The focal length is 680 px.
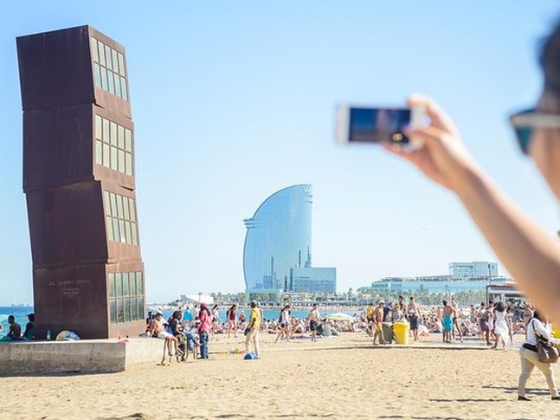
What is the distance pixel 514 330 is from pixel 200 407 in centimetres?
2764

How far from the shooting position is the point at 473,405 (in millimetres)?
10834

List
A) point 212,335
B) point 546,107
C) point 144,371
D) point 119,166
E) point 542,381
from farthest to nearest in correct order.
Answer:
point 212,335
point 119,166
point 144,371
point 542,381
point 546,107

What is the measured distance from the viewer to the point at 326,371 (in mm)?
16020

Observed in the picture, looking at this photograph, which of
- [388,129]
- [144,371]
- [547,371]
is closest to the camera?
[388,129]

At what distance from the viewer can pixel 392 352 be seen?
2146 cm

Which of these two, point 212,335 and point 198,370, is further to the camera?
point 212,335

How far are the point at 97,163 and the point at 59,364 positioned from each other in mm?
5323

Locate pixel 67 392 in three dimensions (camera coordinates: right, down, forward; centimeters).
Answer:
(-403, 347, 1306)

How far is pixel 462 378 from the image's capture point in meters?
14.4

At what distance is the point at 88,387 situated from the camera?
1371 cm

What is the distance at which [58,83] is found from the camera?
18918 millimetres

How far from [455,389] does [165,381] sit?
19.2ft

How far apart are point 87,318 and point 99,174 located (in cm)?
386

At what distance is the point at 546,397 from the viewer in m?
11.6

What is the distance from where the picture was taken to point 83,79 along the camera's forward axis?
1876 centimetres

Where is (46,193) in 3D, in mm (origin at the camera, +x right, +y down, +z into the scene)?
(-6386, -448, 18846)

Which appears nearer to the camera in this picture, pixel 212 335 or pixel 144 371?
pixel 144 371

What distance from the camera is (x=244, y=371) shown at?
52.8 ft

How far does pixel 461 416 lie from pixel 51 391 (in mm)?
7831

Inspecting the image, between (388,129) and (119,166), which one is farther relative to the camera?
(119,166)

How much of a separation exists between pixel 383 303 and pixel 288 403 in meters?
15.7

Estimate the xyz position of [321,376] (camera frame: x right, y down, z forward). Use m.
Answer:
(0.91, 3.64, 14.95)
